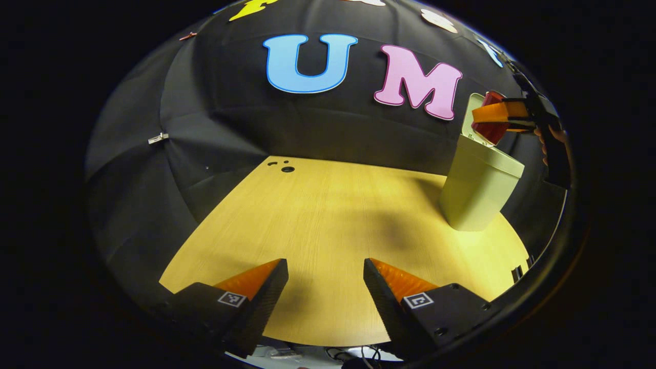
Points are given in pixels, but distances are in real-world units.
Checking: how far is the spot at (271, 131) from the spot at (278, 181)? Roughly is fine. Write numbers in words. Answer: ten inches
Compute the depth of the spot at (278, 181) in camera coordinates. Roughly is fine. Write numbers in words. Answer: twenty-three inches
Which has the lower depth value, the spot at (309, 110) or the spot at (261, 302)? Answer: the spot at (261, 302)
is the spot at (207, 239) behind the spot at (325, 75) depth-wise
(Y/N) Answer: N
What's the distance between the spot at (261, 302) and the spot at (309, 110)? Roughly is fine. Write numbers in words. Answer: twenty-five inches
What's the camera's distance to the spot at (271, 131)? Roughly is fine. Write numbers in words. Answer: twenty-five inches
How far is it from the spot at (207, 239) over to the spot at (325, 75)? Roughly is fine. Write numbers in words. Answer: twenty-six inches
